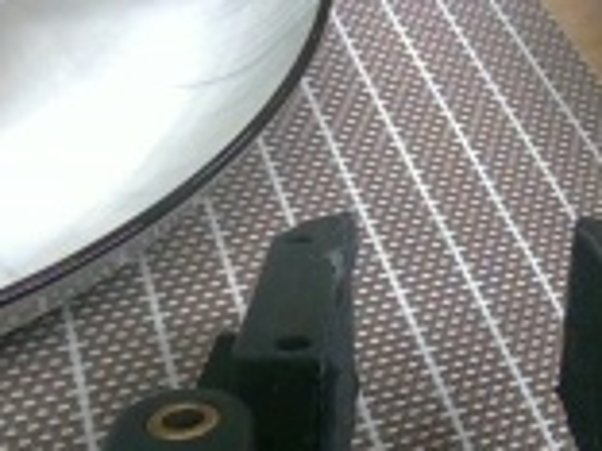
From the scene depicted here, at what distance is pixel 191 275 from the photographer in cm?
13.7

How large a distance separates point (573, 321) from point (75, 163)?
0.274 ft

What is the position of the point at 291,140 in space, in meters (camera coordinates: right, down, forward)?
(-0.001, -0.016, 0.158)

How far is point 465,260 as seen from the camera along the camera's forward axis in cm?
14.3

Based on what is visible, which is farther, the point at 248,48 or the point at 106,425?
the point at 248,48

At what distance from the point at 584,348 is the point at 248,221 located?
0.221 ft

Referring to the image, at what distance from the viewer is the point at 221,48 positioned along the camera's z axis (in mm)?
153

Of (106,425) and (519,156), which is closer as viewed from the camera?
(106,425)

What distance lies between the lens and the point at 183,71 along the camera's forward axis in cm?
15.3

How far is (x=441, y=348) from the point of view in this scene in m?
0.131

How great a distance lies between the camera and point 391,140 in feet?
0.525

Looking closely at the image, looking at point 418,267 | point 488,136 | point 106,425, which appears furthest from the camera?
point 488,136

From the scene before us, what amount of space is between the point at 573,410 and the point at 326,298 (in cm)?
4.1

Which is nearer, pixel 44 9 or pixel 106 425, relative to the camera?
pixel 106 425

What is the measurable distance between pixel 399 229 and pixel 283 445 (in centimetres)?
7.8

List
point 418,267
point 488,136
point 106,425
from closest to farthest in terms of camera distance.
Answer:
1. point 106,425
2. point 418,267
3. point 488,136

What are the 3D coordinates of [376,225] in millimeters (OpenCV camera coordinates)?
(13, 0, 146)

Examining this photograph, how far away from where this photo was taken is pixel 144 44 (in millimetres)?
159

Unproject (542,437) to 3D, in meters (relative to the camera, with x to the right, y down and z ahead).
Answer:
(0.037, 0.032, 0.123)

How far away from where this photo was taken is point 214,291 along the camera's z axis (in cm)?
13.5

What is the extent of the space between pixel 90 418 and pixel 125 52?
0.229 feet

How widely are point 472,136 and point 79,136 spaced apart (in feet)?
0.239

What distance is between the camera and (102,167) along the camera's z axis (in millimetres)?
139
